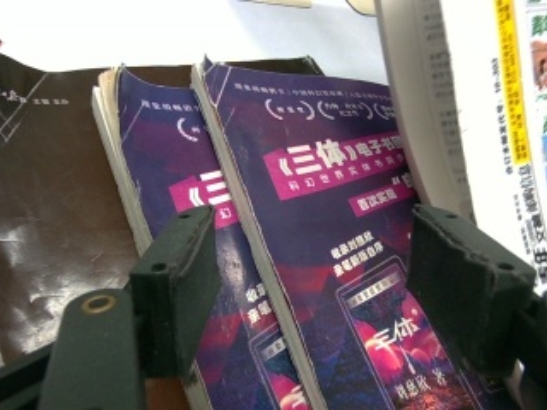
[INFO] point (188, 55) depth estimate: 8.9in
[INFO] point (50, 46) depth estimate: 7.5in
[INFO] point (139, 311) depth estimate: 2.7in
[INFO] point (31, 325) depth estimate: 4.7in
[INFO] point (498, 265) depth estimate: 2.8in
[INFO] point (123, 84) depth estimate: 6.2in
[INFO] point (417, 311) depth from viewpoint: 6.1in
